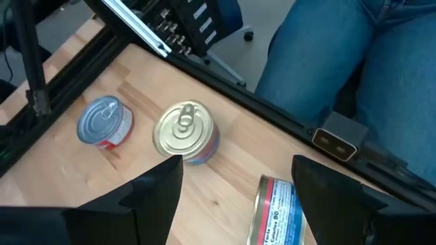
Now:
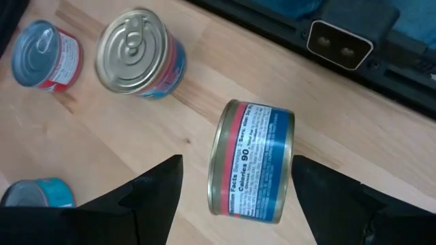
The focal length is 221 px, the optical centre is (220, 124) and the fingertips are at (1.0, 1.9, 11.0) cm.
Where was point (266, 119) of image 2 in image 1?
[288, 191]
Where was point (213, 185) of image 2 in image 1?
[252, 236]
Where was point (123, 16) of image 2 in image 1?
[179, 103]
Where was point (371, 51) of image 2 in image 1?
[356, 152]
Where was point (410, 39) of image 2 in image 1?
[379, 147]
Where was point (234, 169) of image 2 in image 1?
[268, 225]
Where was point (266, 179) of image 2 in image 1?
[290, 234]
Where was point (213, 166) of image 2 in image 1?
[253, 223]
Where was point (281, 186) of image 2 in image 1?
[300, 240]
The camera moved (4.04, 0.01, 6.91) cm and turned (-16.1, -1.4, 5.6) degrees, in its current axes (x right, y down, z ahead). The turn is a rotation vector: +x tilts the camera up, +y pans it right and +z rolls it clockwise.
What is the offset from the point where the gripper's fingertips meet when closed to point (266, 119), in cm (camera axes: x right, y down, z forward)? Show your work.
Same point in image 1: (288, 191)
Lens distortion: small
Corrected for the turn = (288, 191) rotated by (16.1, 1.4, -5.6) degrees = (294, 120)
Disparity in x = 294 - 266 = 28 px
Pixels from centre = 294 - 220 = 74 px
Depth = (focal length * move right - pixels from centre * move ahead) / disparity = (221 * 4.04 - 74 * 6.91) / 28 = (892.84 - 511.34) / 28 = 381.5 / 28 = 13.6 cm
Right of the camera = (x - centre x) * depth / focal length = (266 - 220) * 13.6 / 221 = 2.8 cm
Down from the camera = (y - centre y) * depth / focal length = (119 - 124) * 13.6 / 221 = -0.3 cm
From the fingertips = (right, down, depth) - fingertips = (2.8, -0.3, 13.6) - (1.0, 1.9, 11.0) = (1.8, -2.2, 2.6) cm
Between the fingers? no
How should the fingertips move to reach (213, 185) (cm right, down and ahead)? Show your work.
Same point in image 1: (252, 236)
Lens distortion: small
Corrected for the turn = (252, 236) rotated by (16.1, 1.4, -5.6) degrees = (261, 163)
Disparity in x = 261 - 213 = 48 px
Pixels from centre = 261 - 220 = 41 px
Depth = (focal length * move right - pixels from centre * move ahead) / disparity = (221 * 4.04 - 41 * 6.91) / 48 = (892.84 - 283.31) / 48 = 609.53 / 48 = 12.7 cm
Right of the camera = (x - centre x) * depth / focal length = (213 - 220) * 12.7 / 221 = -0.4 cm
Down from the camera = (y - centre y) * depth / focal length = (185 - 124) * 12.7 / 221 = 3.5 cm
From the fingertips = (right, down, depth) - fingertips = (-0.4, 3.5, 12.7) - (1.0, 1.9, 11.0) = (-1.4, 1.6, 1.7) cm
Between the fingers? no
